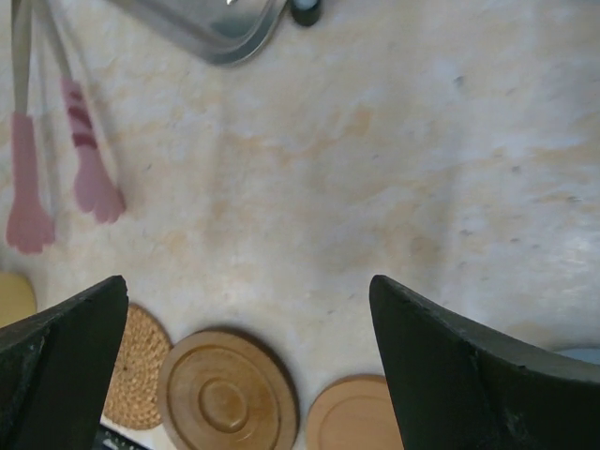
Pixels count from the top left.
**Of the metal tray at 221,28 and the wooden coaster at 227,394, which is closer to the fingertips on the gripper?**
wooden coaster

**With respect to the wooden coaster at 227,394, what is the relative position of the woven brown coaster at 130,403 along the camera's left/right, up/down and forward/back axes? (Unit: metres) Count left and up and forward as positive.**
+0.084, -0.028, +0.047

